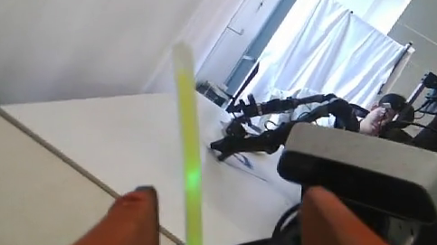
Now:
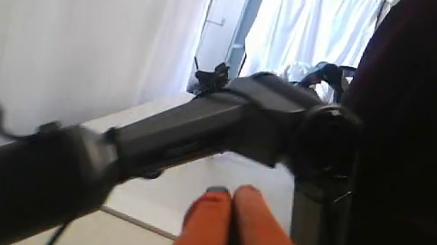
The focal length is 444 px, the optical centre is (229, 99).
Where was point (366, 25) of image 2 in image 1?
[382, 70]
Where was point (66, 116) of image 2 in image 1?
[76, 89]
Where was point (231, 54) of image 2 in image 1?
[240, 64]
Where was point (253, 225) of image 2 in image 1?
on the gripper
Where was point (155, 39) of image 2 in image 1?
[181, 33]
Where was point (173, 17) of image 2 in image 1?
[203, 16]
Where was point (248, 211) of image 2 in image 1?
on the gripper
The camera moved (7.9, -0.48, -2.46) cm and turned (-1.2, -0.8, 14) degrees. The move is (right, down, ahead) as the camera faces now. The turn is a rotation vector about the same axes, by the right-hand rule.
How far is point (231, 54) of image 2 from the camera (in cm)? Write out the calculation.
In image 1: (240, 64)
Lens distortion: small
With the camera's turn undone = (240, 64) rotated by (1.2, 0.8, -14) degrees = (236, 52)
Parallax in x = 236 - 231 = 5 px, too small to triangulate
Depth ~ 527.1 cm
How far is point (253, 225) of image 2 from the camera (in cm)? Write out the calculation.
In image 1: it moves with the camera, so can't triangulate
Depth ~ 9.3 cm
